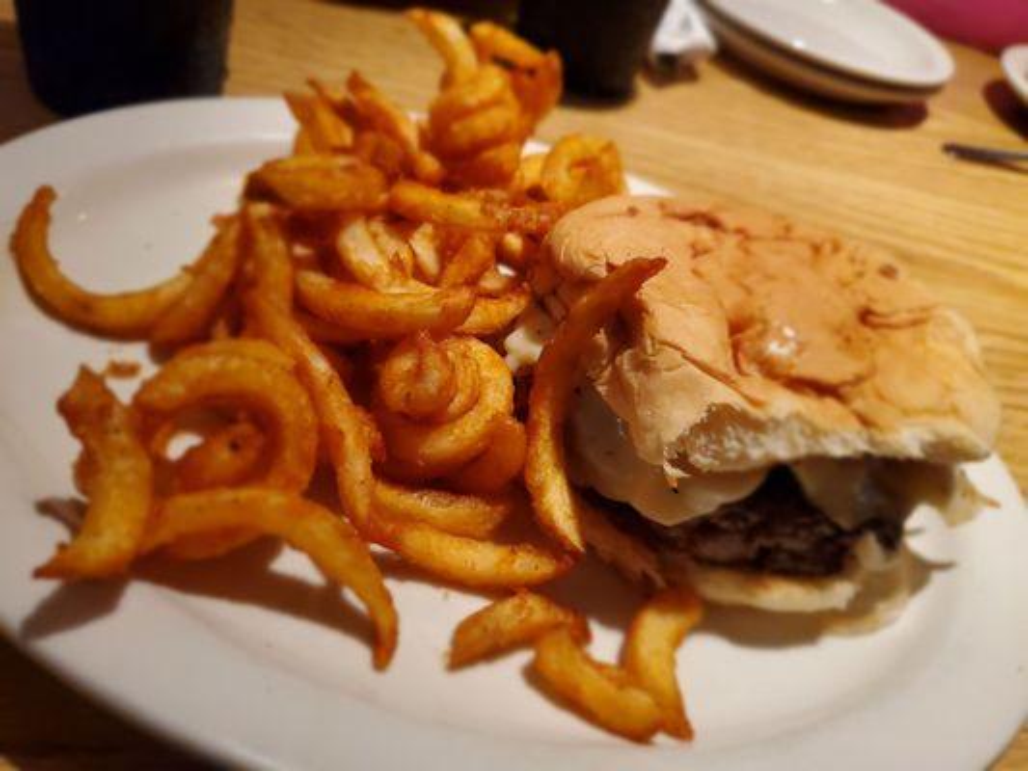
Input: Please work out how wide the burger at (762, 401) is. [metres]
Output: 0.121 metres.
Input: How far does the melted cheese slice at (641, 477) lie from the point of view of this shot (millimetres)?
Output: 370 millimetres.
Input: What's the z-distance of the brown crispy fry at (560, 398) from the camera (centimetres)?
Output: 36.3 centimetres.
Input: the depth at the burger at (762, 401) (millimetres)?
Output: 349 millimetres.
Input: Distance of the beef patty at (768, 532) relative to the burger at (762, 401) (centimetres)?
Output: 4.2 centimetres.
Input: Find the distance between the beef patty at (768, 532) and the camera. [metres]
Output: 0.374 metres.
